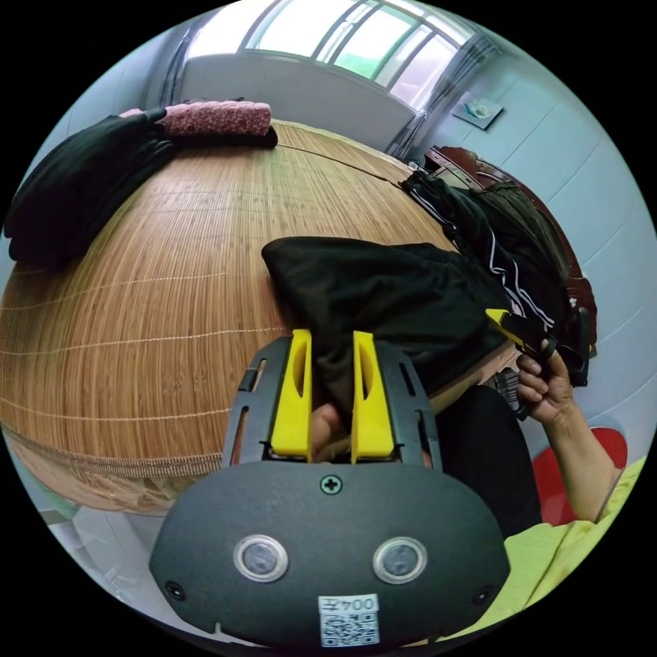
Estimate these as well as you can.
Question: What's the camera's distance to the spot at pixel column 271, row 258?
Answer: 18.5 centimeters

Question: depth of the spot at pixel column 278, row 306
Answer: 19.3 centimeters

Question: Tell me which of the spot at pixel column 314, row 243 and the spot at pixel column 380, row 400 is more distant from the lens.
Answer: the spot at pixel column 314, row 243

Question: Tell me the distance between the camera and the spot at pixel column 257, row 270.
Answer: 20.2 centimeters

Question: Please tell me the depth of the spot at pixel column 201, row 292 as seen from the camera.
Answer: 16.6 centimeters

